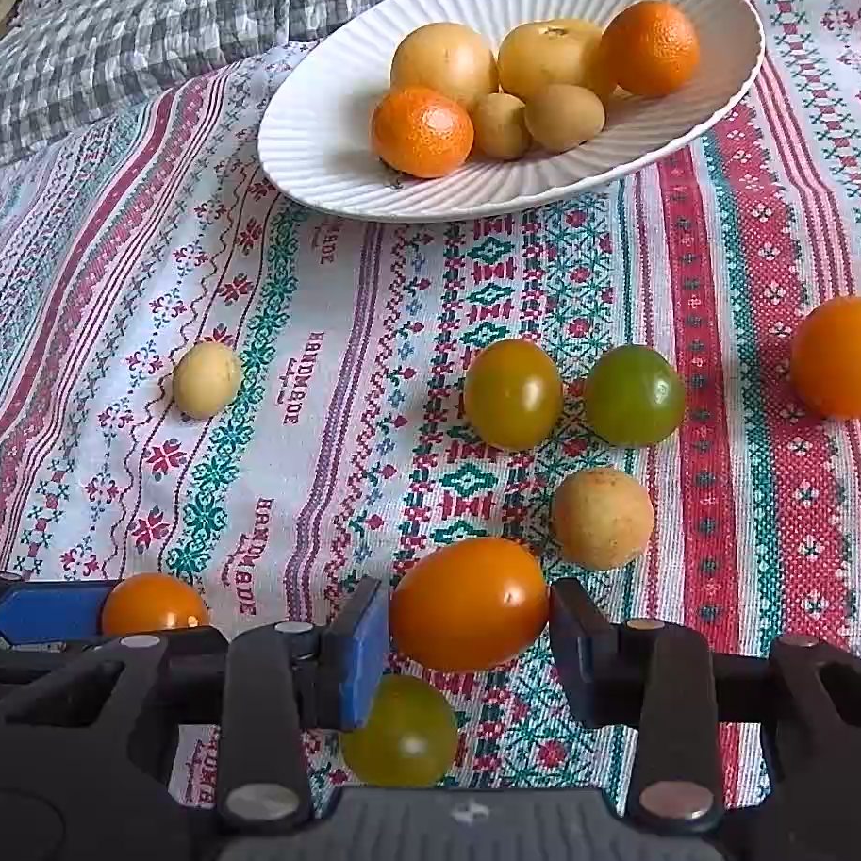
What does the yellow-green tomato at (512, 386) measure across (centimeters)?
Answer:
approximately 2.8 centimeters
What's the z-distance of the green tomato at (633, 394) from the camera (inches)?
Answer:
approximately 7.1 inches
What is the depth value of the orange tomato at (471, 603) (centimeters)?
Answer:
approximately 13.5 centimeters
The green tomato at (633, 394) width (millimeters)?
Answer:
approximately 27 millimeters
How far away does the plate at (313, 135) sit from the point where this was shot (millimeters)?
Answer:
approximately 277 millimeters
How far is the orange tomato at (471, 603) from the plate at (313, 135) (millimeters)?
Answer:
approximately 225 millimeters
